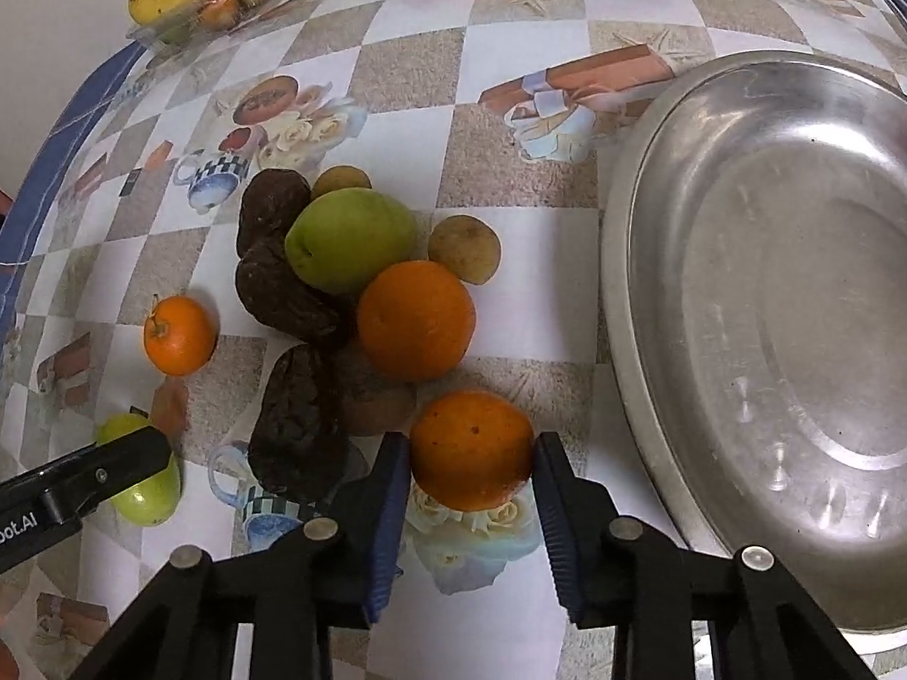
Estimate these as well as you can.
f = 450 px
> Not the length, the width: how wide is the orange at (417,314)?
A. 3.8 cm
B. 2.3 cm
A.
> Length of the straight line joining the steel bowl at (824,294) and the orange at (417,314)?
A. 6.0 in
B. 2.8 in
A.
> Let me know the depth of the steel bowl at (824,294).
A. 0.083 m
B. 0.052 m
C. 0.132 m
C.
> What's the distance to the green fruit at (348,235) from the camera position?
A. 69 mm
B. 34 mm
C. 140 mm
C.
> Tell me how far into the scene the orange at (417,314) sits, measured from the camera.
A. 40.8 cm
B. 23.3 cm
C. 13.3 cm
C.
